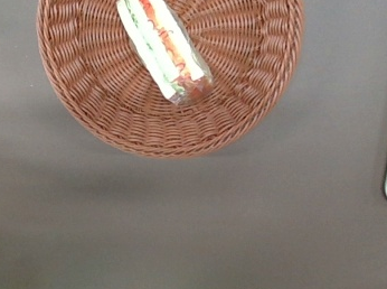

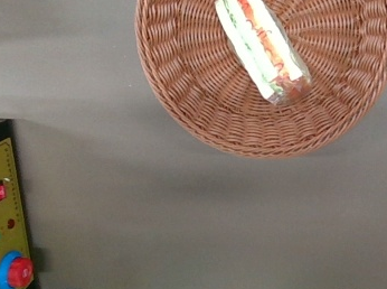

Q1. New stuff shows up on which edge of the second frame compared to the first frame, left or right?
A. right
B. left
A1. B. left

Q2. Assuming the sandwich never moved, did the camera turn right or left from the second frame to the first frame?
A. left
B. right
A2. B. right

